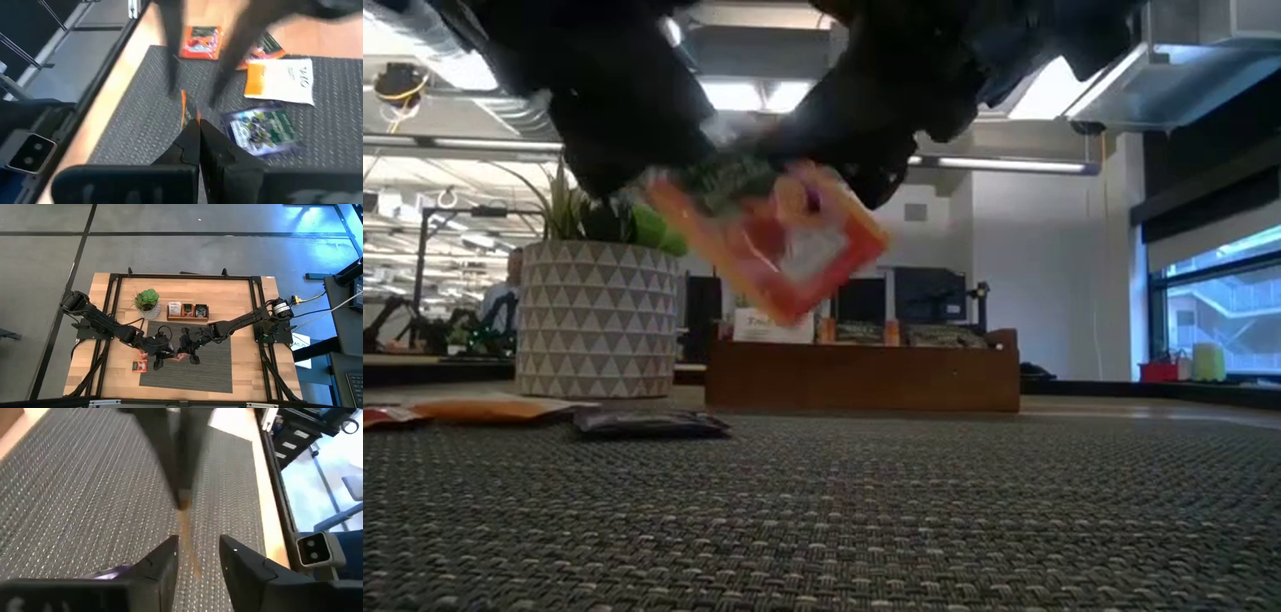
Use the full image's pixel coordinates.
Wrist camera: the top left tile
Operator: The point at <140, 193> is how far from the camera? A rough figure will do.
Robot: Approx. 37 mm
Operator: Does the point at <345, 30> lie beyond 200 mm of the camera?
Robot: Yep
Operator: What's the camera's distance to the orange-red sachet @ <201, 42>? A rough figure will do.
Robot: Approx. 317 mm
